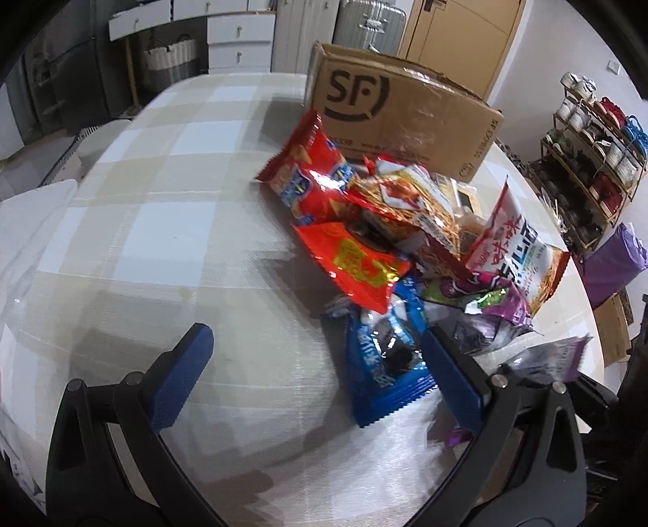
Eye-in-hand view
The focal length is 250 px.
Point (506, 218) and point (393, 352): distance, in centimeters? approx. 13.5 cm
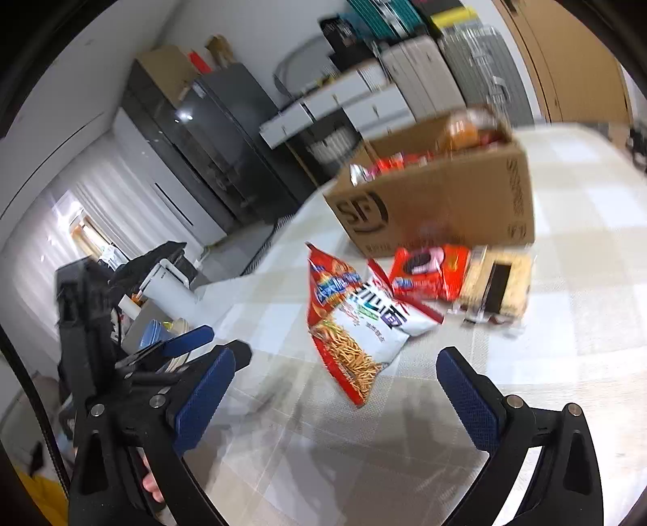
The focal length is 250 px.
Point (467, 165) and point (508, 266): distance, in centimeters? approx. 9.7 cm
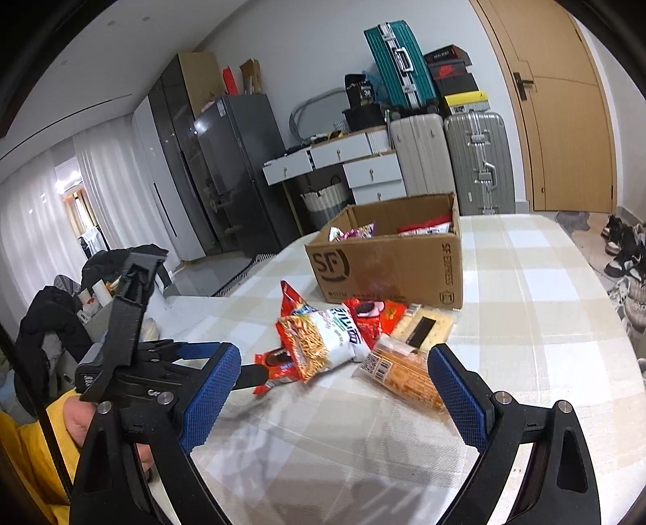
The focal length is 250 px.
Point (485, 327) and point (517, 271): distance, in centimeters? approx. 14.8 cm
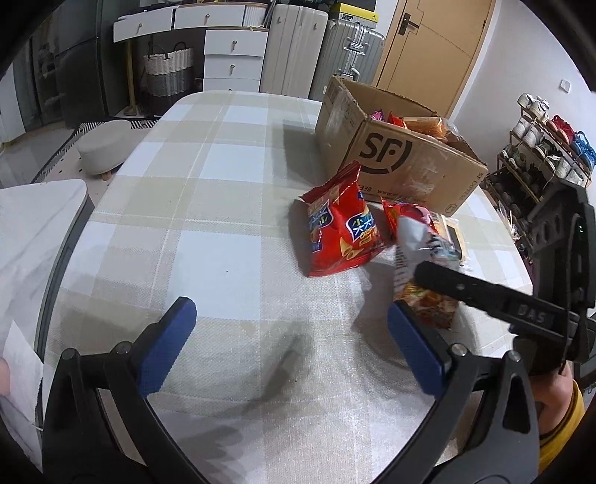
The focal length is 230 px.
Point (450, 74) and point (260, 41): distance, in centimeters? approx. 218.2 cm
